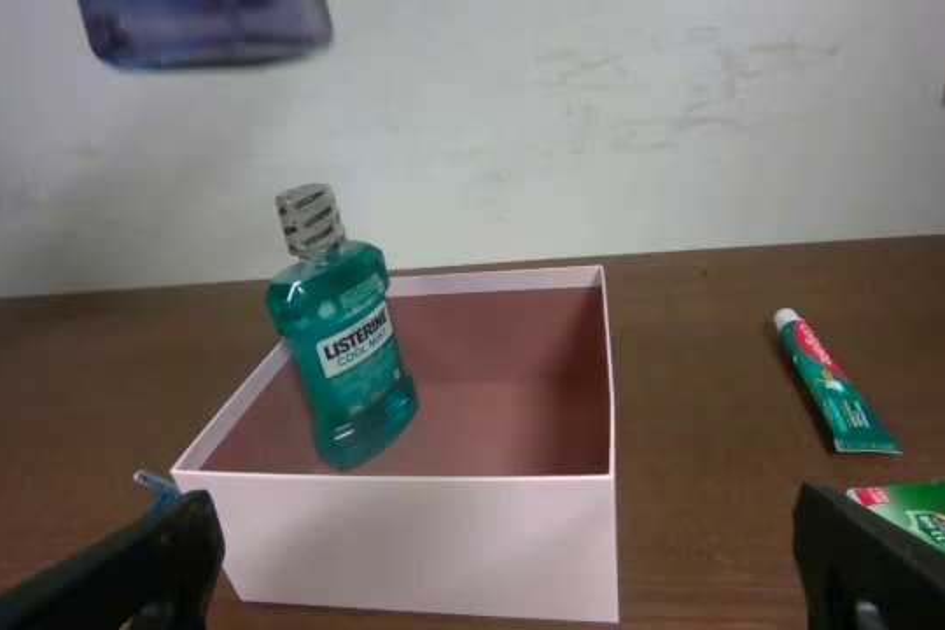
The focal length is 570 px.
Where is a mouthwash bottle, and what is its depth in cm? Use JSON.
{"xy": [328, 307], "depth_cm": 31.9}
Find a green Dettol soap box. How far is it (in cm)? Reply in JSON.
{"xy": [935, 508], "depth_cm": 25.5}
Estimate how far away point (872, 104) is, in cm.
51.5
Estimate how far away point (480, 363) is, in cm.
42.6
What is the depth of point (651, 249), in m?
0.61
